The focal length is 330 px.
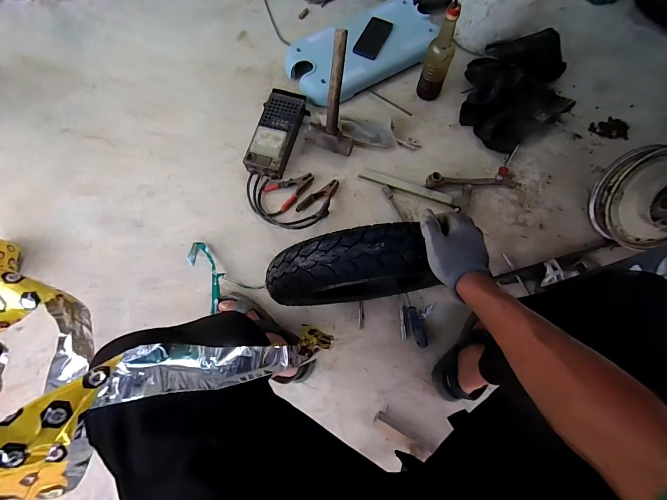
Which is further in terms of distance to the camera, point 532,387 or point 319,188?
point 319,188

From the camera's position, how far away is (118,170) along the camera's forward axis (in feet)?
3.058

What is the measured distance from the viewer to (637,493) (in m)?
0.263

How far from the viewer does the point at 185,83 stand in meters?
1.051

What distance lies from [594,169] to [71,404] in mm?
1293

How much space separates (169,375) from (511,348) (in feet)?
1.236

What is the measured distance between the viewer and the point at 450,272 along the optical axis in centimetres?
45.5

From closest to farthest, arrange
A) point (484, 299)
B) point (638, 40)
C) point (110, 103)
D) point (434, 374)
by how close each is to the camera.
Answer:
point (484, 299)
point (434, 374)
point (110, 103)
point (638, 40)

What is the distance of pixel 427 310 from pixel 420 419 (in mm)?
255

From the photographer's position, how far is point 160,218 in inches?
35.46

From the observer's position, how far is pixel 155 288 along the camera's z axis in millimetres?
843

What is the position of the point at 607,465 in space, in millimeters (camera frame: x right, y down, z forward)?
(239, 188, 286)

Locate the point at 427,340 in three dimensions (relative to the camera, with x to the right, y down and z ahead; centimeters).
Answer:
(23.1, 22.2, 80.1)

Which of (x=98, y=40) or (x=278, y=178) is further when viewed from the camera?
(x=98, y=40)

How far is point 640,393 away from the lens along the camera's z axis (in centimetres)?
29.3

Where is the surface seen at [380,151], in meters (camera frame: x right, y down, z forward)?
(0.141, -0.298, 0.992)

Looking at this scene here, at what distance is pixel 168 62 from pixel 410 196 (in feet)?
2.970

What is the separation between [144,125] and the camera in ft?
3.230

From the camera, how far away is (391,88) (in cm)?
105.2

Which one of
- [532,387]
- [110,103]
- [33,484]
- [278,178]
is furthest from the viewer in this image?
[110,103]

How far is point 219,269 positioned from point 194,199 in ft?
0.729

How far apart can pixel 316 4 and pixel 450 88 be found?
1.860 ft
